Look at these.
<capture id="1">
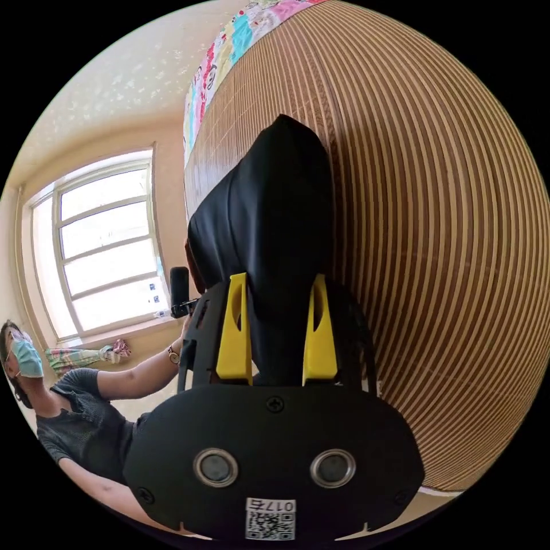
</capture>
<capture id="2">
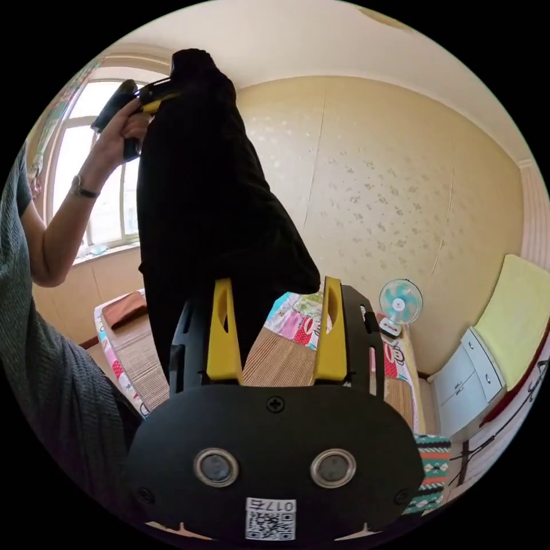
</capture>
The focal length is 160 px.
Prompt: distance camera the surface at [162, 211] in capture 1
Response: The surface at [162, 211] in capture 1 appears at a camera distance of 1.35 m.

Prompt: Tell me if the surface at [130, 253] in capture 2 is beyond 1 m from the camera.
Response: Yes

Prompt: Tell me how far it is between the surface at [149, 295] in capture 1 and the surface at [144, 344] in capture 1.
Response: Between the surface at [149, 295] in capture 1 and the surface at [144, 344] in capture 1, the distance is 0.59 m.

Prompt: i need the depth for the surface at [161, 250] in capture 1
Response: From where the picture was taken, the surface at [161, 250] in capture 1 is about 1.45 m away.

